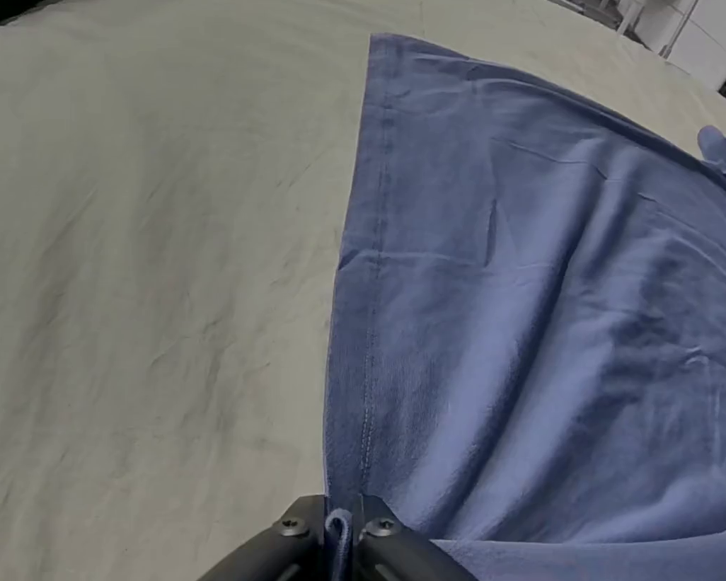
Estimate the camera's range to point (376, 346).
Roughly 17.0 cm.
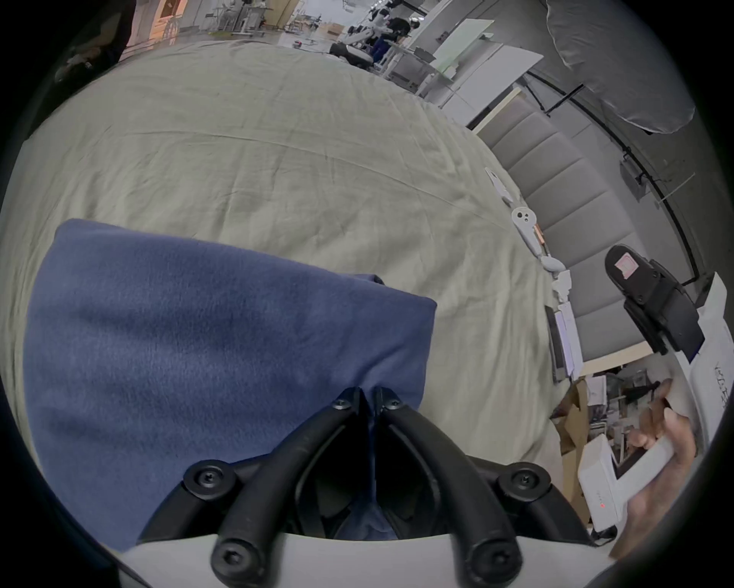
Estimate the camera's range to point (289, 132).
Roughly 18.5 cm.
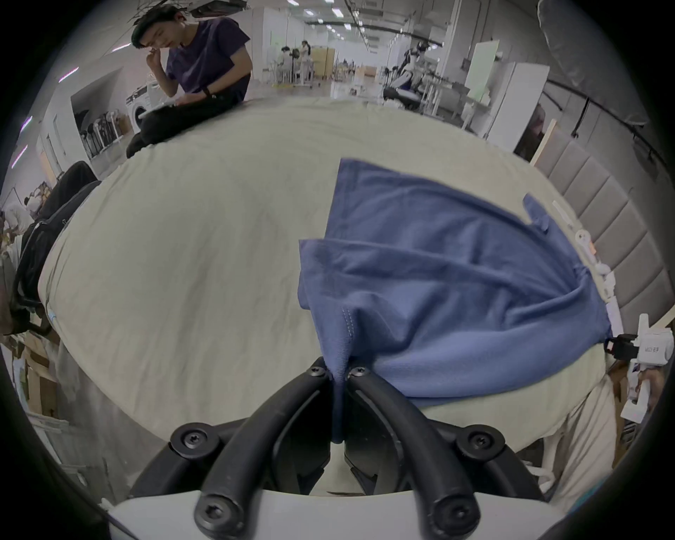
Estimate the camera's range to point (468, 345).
Roughly 14.2 cm.
